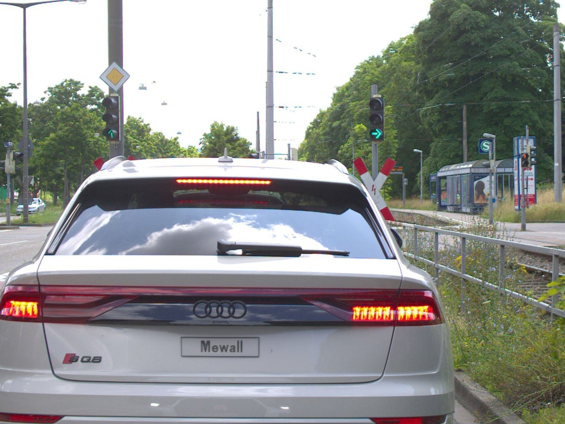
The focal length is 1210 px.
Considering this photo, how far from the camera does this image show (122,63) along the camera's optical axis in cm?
2224

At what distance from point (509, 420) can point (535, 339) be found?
0.80 meters

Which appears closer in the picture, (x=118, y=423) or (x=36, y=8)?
(x=118, y=423)

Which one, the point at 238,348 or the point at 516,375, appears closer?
the point at 238,348

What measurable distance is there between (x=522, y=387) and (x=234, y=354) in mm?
4097

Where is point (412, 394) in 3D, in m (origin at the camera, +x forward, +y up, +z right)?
(4.59, -0.69, 0.49)

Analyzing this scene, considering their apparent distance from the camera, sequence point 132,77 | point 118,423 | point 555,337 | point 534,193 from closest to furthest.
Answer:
point 118,423, point 555,337, point 132,77, point 534,193

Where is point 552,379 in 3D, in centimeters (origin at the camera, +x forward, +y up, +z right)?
(777, -107, 173)

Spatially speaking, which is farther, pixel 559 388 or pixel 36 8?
pixel 36 8

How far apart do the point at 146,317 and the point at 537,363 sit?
465 cm

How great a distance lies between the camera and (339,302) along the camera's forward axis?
459cm

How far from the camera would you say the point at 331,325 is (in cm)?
449

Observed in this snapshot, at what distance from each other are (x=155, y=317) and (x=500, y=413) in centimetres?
378

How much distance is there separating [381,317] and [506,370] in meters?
3.52

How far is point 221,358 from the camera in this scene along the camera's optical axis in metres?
4.51

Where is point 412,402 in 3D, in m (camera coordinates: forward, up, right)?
(4.56, -0.71, 0.49)

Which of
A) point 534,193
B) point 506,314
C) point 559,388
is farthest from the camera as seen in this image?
point 534,193

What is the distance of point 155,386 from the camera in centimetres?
448

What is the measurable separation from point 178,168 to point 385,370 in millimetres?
1430

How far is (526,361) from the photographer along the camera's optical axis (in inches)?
315

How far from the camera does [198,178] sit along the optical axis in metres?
4.99

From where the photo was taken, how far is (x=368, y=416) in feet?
14.7

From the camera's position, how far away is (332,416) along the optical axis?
448 centimetres
